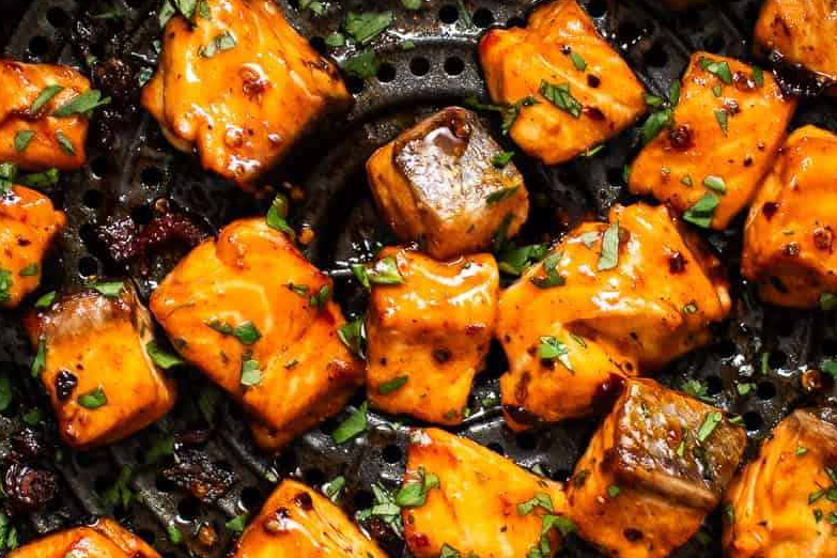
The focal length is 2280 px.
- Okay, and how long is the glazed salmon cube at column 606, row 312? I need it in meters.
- Approximately 0.043 m.
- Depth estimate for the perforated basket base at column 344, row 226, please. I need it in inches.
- About 15.9 in.
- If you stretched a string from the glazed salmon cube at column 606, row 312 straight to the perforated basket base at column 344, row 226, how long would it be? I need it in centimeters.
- My estimate is 5.1 cm.
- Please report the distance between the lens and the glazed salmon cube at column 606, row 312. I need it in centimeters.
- About 38.7 cm.
